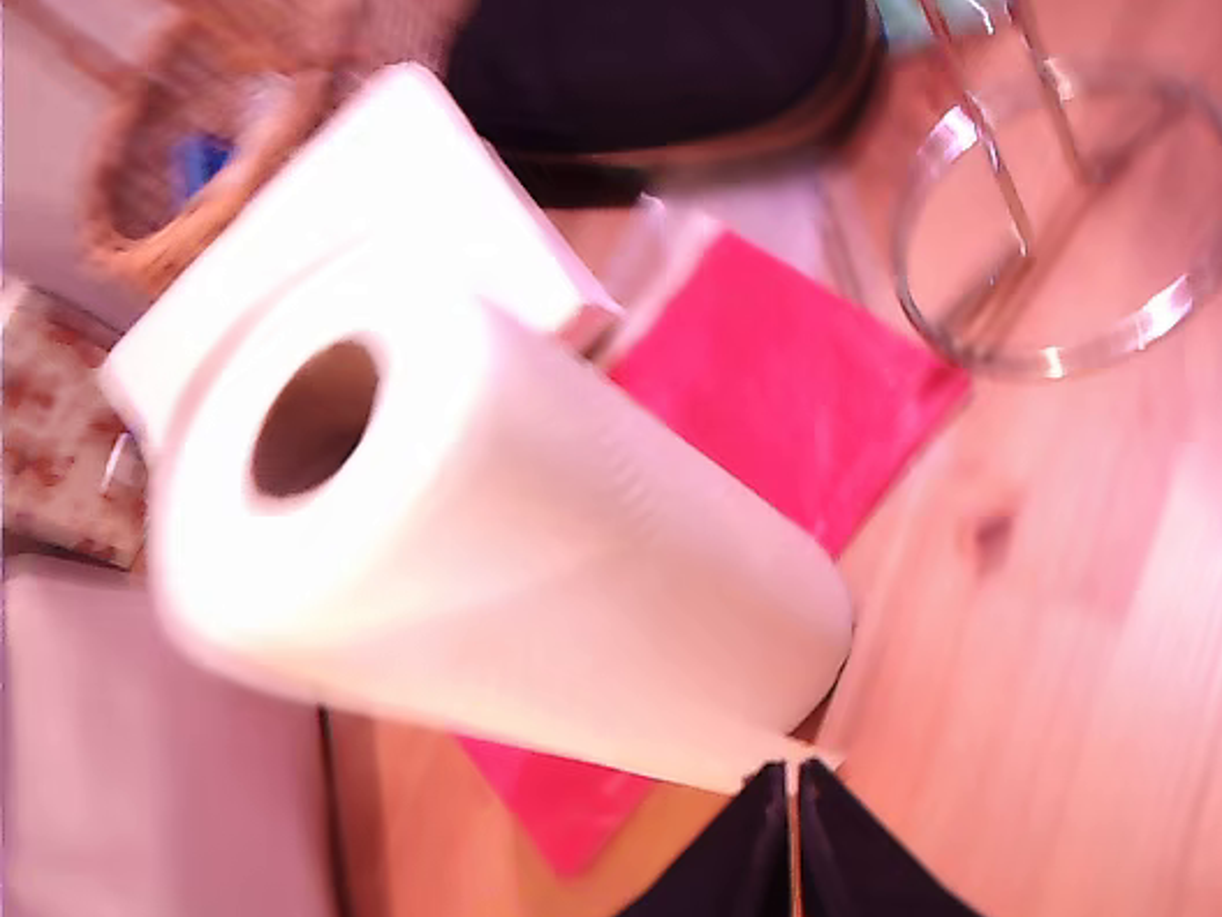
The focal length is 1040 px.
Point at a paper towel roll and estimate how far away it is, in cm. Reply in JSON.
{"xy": [420, 519], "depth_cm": 22.0}
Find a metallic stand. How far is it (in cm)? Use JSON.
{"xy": [968, 126], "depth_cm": 45.3}
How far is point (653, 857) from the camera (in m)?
0.406
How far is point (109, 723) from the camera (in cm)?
41.9
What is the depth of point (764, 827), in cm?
11.0
